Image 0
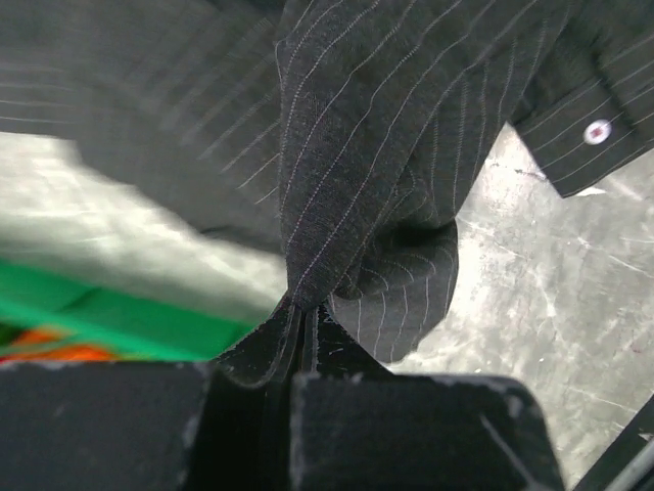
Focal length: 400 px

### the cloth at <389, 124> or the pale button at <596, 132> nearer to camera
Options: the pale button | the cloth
the cloth

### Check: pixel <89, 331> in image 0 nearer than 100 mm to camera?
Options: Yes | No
No

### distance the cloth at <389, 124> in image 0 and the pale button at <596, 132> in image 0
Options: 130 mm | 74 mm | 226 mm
130 mm

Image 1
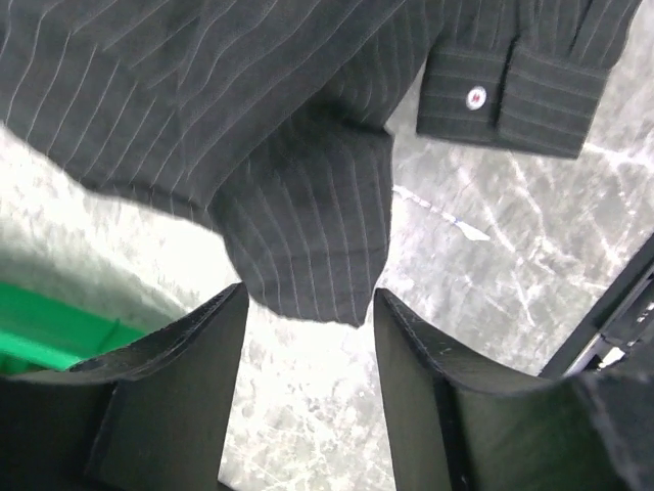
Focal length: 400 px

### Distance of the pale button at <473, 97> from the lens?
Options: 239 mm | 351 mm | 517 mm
239 mm

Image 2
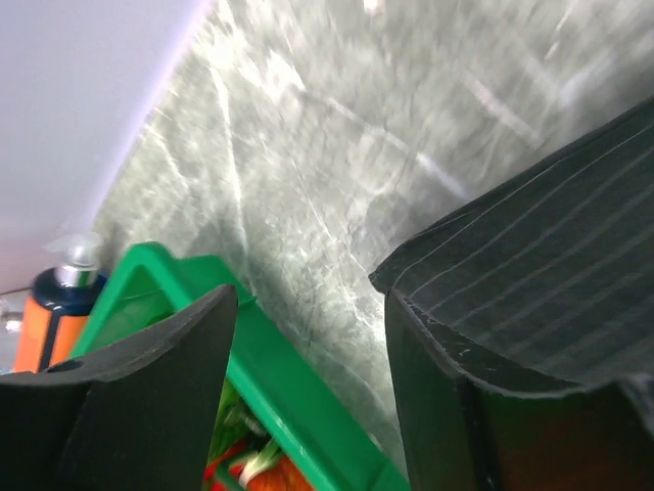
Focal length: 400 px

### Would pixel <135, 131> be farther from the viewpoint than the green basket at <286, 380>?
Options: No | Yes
Yes

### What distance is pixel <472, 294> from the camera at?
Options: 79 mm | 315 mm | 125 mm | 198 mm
198 mm

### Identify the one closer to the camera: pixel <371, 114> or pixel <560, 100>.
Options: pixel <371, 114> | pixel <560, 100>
pixel <560, 100>

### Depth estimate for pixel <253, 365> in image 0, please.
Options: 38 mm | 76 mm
76 mm

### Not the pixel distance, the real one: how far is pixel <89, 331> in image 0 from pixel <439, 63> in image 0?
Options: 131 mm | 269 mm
269 mm

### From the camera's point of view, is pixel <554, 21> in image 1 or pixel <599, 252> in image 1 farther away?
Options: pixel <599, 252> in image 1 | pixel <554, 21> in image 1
pixel <599, 252> in image 1

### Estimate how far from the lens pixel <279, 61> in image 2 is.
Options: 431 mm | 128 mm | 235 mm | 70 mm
235 mm

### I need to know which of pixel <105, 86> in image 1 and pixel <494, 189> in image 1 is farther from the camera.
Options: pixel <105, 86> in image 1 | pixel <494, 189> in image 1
pixel <494, 189> in image 1

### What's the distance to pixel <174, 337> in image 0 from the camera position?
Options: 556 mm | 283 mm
283 mm

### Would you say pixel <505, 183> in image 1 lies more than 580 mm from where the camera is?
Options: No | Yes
No

